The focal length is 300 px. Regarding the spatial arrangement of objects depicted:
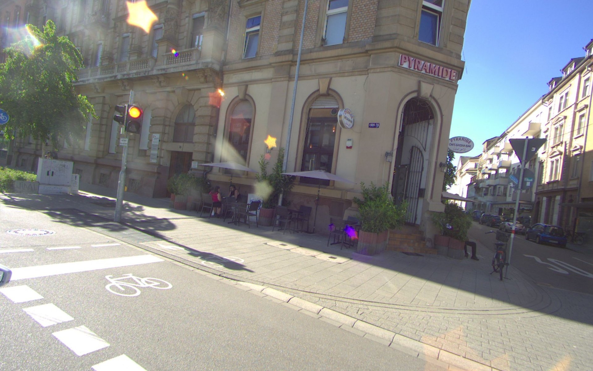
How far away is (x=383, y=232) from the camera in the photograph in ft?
28.2

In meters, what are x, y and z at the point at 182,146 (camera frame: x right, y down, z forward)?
(-5.89, -2.30, 15.47)

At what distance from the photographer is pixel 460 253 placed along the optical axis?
9.81m

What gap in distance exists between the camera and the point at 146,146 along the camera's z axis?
17508 millimetres

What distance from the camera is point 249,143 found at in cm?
1300

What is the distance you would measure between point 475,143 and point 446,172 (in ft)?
7.36

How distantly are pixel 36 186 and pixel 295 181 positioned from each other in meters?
10.9

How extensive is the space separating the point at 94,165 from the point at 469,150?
21234 mm

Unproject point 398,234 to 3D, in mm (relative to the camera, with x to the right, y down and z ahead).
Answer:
(3383, 1327, 10277)

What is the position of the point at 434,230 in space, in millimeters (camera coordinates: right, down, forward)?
(4690, 1210, 10442)

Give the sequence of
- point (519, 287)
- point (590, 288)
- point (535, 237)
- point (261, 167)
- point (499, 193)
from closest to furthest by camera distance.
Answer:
point (519, 287) → point (590, 288) → point (261, 167) → point (535, 237) → point (499, 193)

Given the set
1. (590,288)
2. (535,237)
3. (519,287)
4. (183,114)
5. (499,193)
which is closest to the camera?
(519,287)

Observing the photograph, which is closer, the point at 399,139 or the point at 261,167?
the point at 399,139

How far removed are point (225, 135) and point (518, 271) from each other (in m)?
12.1

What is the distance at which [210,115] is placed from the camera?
14.1 m

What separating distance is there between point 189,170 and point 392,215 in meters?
10.9

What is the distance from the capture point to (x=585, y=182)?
81.0 ft

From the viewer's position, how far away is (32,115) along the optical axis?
1249 centimetres

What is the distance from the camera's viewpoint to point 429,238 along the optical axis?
1036 centimetres

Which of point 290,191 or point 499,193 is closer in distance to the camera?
point 290,191

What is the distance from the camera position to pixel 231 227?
398 inches

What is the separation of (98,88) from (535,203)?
44007 mm

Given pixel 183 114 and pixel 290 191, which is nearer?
pixel 290 191
